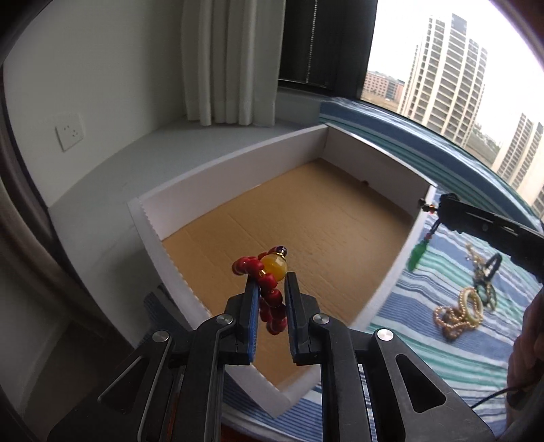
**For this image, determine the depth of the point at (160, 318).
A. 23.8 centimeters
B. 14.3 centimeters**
A

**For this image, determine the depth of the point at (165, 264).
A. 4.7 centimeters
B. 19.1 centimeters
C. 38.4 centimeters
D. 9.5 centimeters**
B

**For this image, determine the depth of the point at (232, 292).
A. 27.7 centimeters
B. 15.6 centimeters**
A

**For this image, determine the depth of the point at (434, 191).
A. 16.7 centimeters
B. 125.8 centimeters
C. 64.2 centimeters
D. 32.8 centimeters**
D

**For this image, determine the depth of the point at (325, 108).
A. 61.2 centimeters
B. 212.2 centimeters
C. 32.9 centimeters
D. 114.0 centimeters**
A

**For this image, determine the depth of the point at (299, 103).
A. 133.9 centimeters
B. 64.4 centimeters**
B

